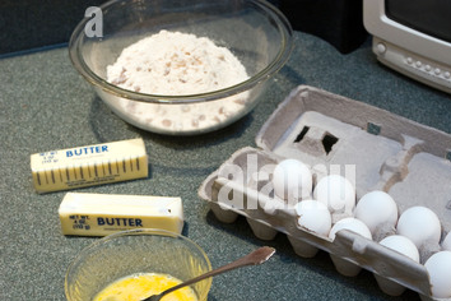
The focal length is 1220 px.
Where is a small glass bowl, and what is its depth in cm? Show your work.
Pixel: (130, 263)
Edges: (65, 290), (209, 287)
Size in the image = √((209 - 65)² + (290 - 287)²) = 144 px
Actual size ≈ 13.8 cm
Depth = focal length · actual size / size in the image = 1220 · 13.8 / 144 = 116.9 cm
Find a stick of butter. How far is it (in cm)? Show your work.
Pixel: (119, 213)
Edges: (59, 213), (182, 212)
Size in the image = √((182 - 59)² + (213 - 212)²) = 123 px
Actual size ≈ 12.3 cm
Depth = focal length · actual size / size in the image = 1220 · 12.3 / 123 = 122.0 cm
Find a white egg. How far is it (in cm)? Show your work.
Pixel: (446, 273)
Edges: (442, 251), (450, 296)
Size in the image = √((450 - 442)² + (296 - 251)²) = 46 px
Actual size ≈ 4.2 cm
Depth = focal length · actual size / size in the image = 1220 · 4.2 / 46 = 111.4 cm
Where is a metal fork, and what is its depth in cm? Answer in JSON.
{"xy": [154, 299], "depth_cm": 110.8}
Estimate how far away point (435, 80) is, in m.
1.415
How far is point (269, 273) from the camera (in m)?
1.198
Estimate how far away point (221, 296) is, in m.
1.176
